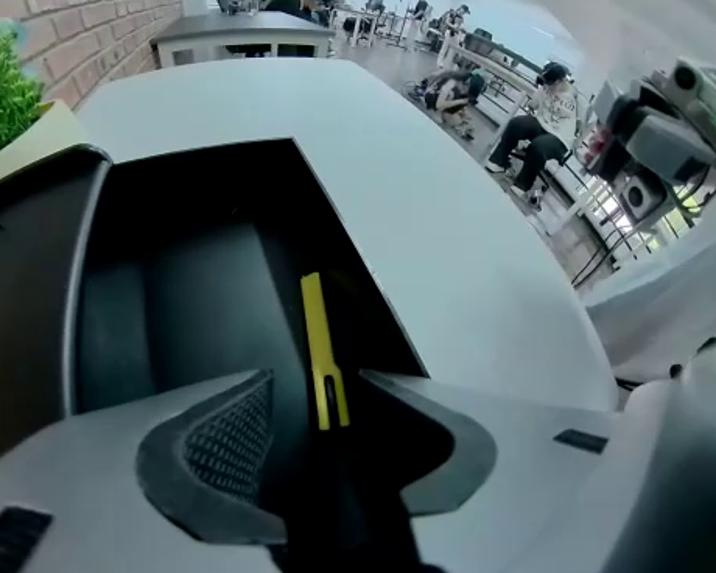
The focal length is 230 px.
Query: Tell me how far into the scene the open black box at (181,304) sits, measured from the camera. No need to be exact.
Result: approximately 127 millimetres
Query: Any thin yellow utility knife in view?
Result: yes
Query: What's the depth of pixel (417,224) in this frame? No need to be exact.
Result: approximately 213 millimetres
